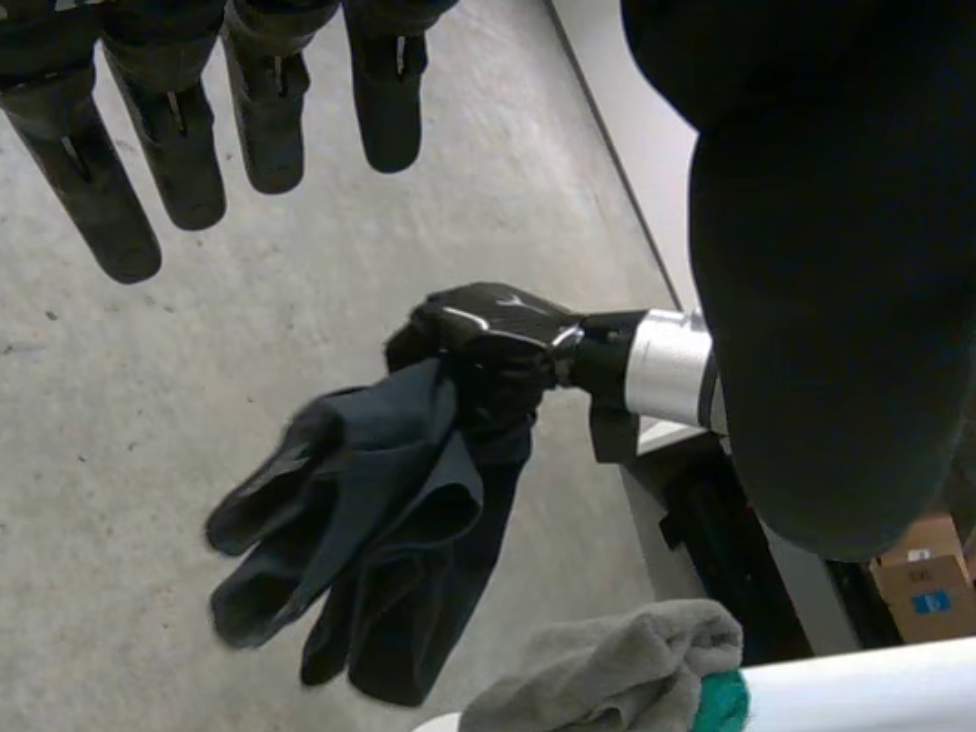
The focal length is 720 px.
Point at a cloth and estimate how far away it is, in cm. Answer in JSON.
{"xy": [601, 683], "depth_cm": 55.0}
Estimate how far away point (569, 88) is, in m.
2.51
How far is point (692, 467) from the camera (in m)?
1.85
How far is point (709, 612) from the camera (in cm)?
57.8
